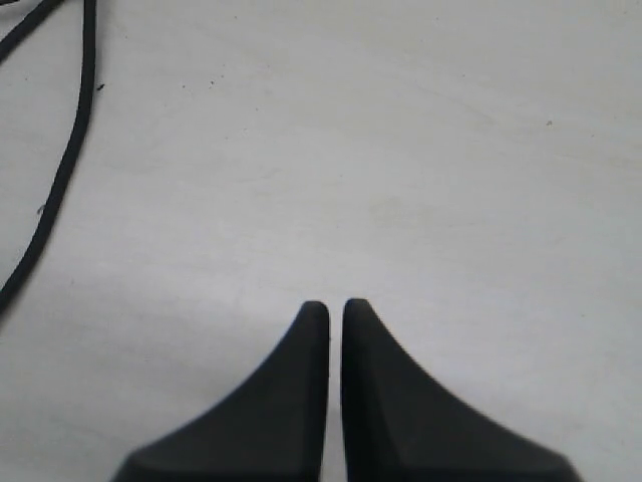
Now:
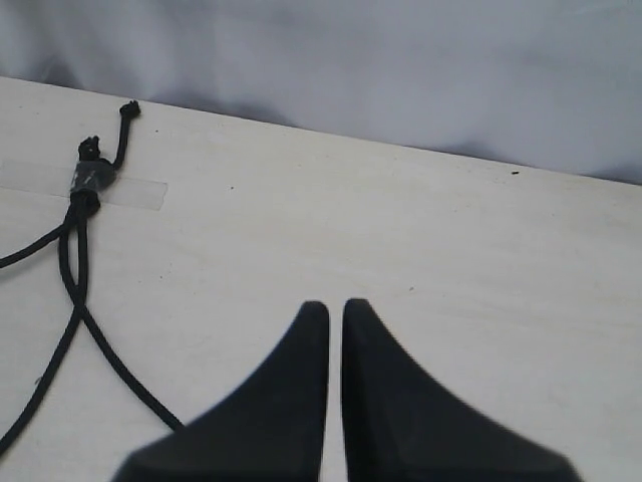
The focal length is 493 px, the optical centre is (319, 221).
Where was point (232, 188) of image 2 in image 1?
out of view
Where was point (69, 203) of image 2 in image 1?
out of view
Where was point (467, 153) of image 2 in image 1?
out of view
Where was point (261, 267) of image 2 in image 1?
[345, 78]
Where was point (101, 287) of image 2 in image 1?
[130, 91]
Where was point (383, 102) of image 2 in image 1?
out of view
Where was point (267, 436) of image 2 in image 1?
on the gripper
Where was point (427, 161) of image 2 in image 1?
out of view
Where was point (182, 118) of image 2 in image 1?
out of view
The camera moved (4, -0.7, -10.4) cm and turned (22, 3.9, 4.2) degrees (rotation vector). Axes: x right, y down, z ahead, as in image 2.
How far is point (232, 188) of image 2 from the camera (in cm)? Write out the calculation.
Same point in image 1: out of view, so can't triangulate
Depth by eye ≈ 45.4 cm
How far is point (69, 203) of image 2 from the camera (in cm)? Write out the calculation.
Same point in image 1: out of view, so can't triangulate
Depth by eye ≈ 41.8 cm
